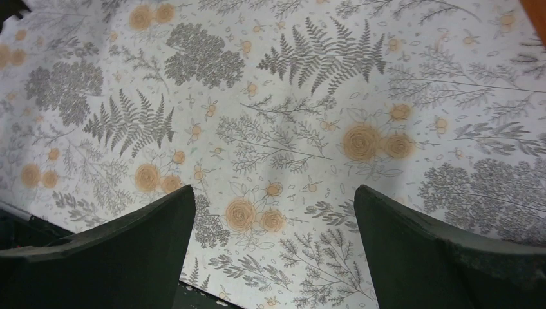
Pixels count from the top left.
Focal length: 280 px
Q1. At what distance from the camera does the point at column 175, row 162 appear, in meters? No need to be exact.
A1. Relative to the camera, the point at column 175, row 162 sits at a depth of 0.38 meters.

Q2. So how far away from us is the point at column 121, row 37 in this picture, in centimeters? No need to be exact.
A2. The estimated depth of the point at column 121, row 37 from the camera is 42 centimeters.

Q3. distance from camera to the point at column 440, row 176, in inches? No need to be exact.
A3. The estimated depth of the point at column 440, row 176 from the camera is 12 inches.

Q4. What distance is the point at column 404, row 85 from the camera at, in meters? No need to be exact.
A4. The z-distance from the camera to the point at column 404, row 85 is 0.32 meters.

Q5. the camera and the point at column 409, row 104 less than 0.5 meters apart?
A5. Yes

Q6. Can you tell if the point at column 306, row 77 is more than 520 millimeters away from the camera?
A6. No

